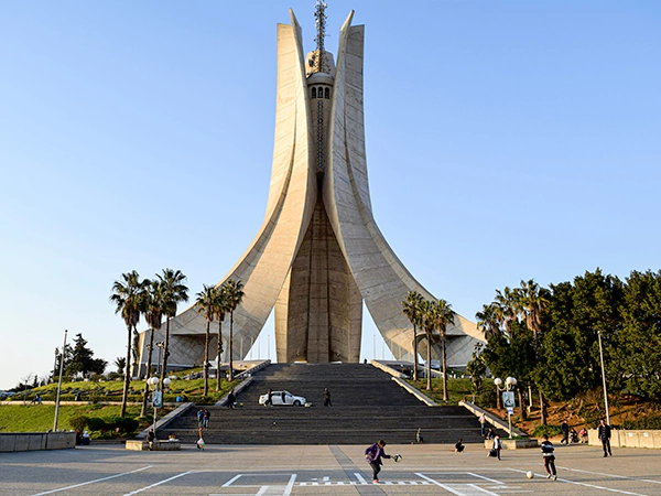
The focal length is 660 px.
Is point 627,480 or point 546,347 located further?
point 546,347

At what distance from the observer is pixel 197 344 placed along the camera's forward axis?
144 feet

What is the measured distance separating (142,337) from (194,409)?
1682 centimetres

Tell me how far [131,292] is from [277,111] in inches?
1169

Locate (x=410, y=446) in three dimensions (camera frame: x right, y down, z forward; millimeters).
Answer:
(2364, 5886, 19453)

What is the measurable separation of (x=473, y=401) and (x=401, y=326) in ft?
47.7

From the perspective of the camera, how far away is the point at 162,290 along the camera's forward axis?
28.8m

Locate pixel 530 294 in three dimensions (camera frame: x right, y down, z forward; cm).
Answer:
(849, 199, 2789)

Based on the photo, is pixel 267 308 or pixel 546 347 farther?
pixel 267 308

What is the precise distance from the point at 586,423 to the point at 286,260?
85.0ft

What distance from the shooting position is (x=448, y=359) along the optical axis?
140 feet

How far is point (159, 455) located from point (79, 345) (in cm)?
5966

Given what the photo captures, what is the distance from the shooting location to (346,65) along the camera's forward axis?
5166 centimetres

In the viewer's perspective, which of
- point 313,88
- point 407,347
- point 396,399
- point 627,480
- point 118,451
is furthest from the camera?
point 313,88

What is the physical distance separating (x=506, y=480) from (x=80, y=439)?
14321mm

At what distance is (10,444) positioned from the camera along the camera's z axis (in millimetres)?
15531

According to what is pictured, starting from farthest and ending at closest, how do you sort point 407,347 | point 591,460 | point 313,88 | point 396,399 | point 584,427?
point 313,88 > point 407,347 > point 396,399 > point 584,427 > point 591,460

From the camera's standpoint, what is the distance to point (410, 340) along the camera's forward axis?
42969 millimetres

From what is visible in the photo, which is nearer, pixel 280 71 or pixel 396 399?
pixel 396 399

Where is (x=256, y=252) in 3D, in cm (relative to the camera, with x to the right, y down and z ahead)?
(-535, 36, 4728)

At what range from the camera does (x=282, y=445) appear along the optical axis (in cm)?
2031

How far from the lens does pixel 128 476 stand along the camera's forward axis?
394 inches

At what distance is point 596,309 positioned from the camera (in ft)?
83.1
